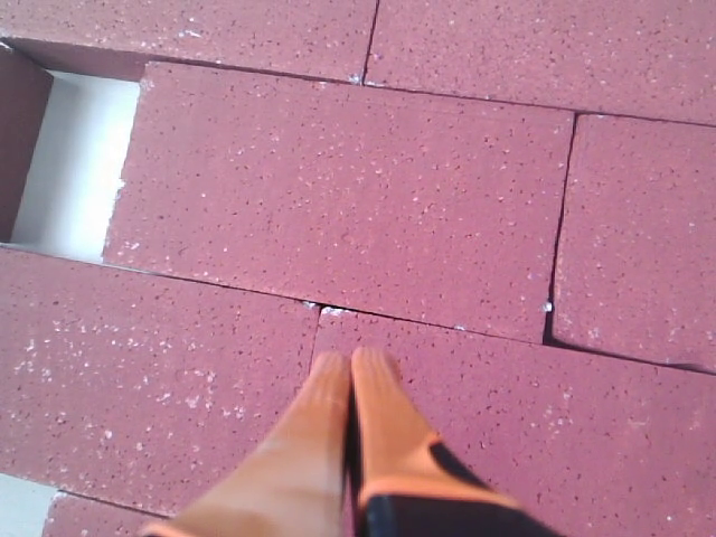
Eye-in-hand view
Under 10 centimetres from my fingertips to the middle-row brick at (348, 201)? No.
